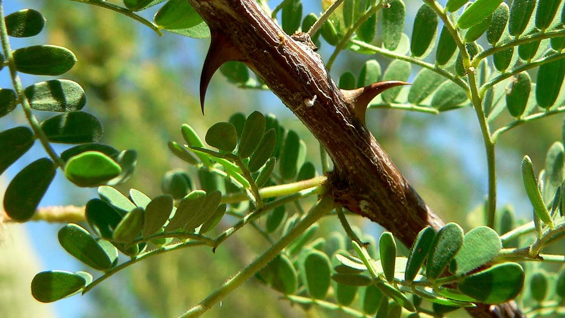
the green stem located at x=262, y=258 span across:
0.1 cm
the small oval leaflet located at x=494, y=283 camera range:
6.9 cm
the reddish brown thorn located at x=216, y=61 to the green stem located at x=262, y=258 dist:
2.0 cm
